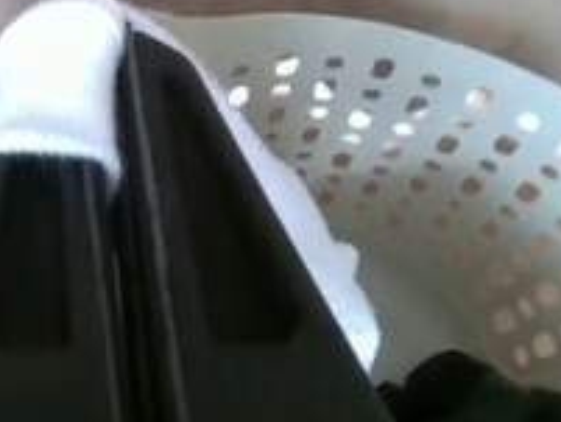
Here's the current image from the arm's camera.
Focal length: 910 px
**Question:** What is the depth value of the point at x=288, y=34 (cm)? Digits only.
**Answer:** 68

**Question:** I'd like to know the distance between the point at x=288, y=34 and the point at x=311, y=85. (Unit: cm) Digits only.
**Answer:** 6

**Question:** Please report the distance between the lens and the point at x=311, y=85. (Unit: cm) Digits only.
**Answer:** 73

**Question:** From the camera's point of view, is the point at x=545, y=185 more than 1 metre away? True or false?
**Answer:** False

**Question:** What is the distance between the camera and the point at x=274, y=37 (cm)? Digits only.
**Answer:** 68

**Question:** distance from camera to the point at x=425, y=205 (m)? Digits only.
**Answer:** 0.86

